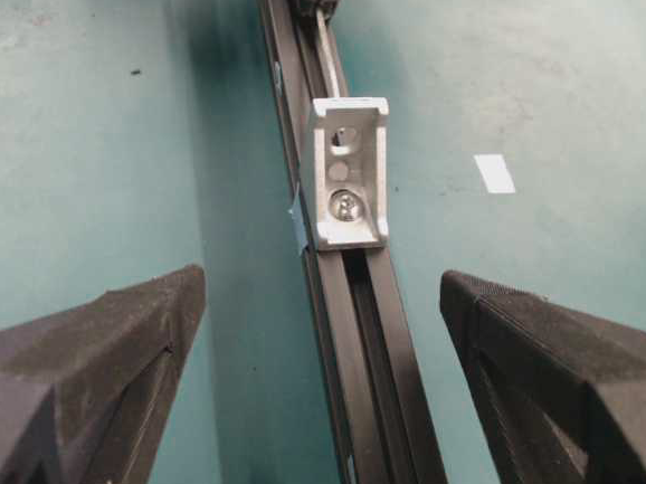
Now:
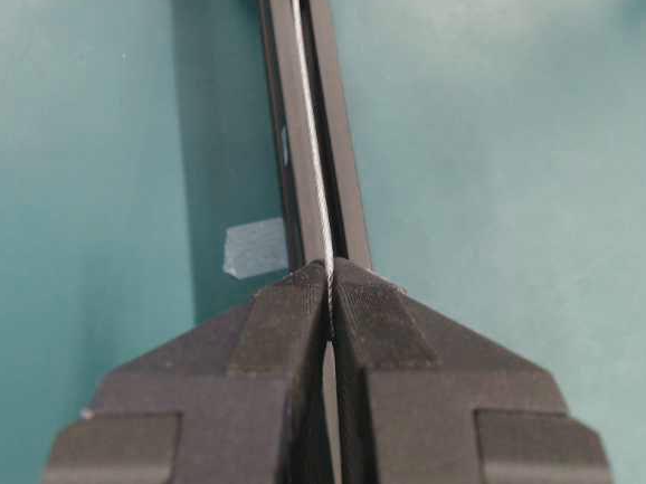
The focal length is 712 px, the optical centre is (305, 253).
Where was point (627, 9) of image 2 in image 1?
out of view
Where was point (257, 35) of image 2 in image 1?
[307, 301]
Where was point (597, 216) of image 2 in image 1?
out of view
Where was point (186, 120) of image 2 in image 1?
[223, 425]
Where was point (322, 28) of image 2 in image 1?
[389, 307]
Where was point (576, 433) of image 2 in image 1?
on the gripper
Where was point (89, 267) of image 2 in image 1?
out of view
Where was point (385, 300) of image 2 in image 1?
on the gripper
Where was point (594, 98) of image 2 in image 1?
out of view
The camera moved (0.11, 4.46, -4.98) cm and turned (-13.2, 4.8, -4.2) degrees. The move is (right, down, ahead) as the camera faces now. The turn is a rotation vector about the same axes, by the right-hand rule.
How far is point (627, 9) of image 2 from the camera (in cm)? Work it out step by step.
Same point in image 1: out of view, so can't triangulate
Estimated depth: about 31.0 cm
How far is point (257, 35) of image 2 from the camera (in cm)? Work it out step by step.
Same point in image 1: (307, 301)
Lens distortion: small
Corrected for the turn = (307, 301) rotated by (13.2, -4.8, 4.2) degrees = (249, 134)
Parallax in y = 134 - 35 = 99 px
Pixels from centre = 134 - 253 = -119 px
Depth = (focal length * move down - pixels from centre * move ahead) / parallax = (712 * 4.46 - (-119) * (-4.98)) / 99 = (3175.52 - 592.62) / 99 = 2582.9 / 99 = 26.1 cm
